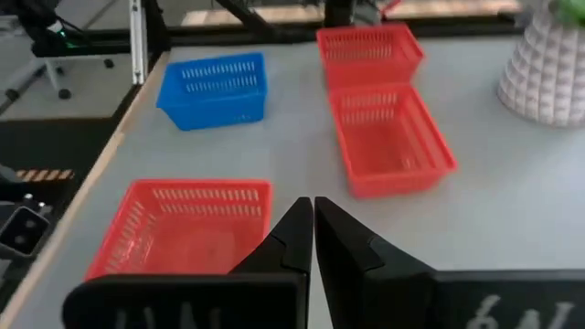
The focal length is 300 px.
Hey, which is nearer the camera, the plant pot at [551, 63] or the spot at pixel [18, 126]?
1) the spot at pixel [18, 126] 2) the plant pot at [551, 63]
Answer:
2) the plant pot at [551, 63]
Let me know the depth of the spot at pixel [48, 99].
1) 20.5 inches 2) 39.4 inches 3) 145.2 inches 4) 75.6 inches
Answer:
4) 75.6 inches
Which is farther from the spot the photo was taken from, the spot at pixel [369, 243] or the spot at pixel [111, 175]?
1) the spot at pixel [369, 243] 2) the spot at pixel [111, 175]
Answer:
2) the spot at pixel [111, 175]
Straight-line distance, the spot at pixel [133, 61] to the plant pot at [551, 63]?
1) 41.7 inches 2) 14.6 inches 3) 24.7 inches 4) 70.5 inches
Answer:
3) 24.7 inches
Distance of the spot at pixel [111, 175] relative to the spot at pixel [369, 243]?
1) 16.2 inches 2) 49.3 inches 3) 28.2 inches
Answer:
1) 16.2 inches
